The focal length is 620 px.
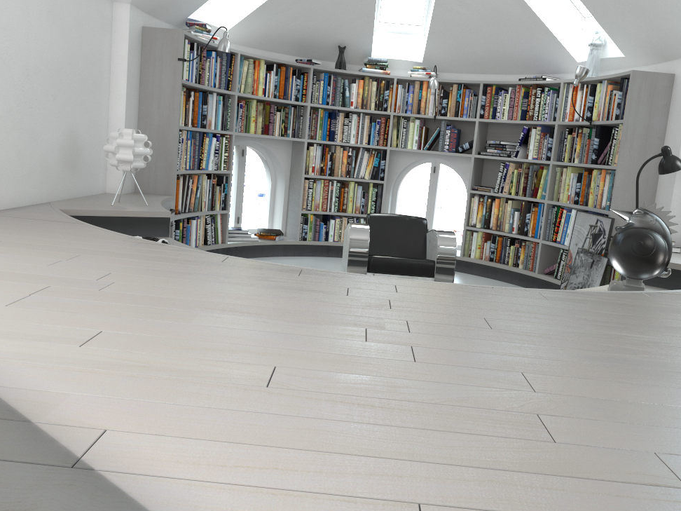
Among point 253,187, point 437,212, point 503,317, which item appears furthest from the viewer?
point 437,212

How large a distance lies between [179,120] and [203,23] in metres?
1.03

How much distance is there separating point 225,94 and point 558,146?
3273 millimetres

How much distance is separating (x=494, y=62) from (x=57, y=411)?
6257mm

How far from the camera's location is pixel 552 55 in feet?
19.8

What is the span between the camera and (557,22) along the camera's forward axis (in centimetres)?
575

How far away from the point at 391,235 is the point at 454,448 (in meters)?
4.00

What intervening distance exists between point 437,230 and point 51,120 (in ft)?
9.26

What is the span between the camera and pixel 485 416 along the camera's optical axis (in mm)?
1305

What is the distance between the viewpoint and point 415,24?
675cm

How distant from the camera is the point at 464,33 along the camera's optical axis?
630cm

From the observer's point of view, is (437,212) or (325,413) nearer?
(325,413)

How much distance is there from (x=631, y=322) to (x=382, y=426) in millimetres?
1411

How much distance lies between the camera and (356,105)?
22.2 feet

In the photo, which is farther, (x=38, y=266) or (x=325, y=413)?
(x=38, y=266)

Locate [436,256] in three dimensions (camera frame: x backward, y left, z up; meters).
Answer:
(-4.70, -0.72, -0.01)

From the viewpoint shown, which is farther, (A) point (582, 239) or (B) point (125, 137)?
(A) point (582, 239)

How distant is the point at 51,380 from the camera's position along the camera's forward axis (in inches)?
50.6

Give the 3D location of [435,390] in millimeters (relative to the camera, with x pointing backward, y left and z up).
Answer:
(-1423, -216, -307)

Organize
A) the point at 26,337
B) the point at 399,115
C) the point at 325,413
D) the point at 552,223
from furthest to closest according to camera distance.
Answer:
1. the point at 399,115
2. the point at 552,223
3. the point at 26,337
4. the point at 325,413

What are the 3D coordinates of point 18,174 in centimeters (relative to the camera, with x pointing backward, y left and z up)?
(-370, 192, 48)

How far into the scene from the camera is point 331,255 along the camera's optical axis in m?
6.98

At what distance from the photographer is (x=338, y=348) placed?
1662 mm
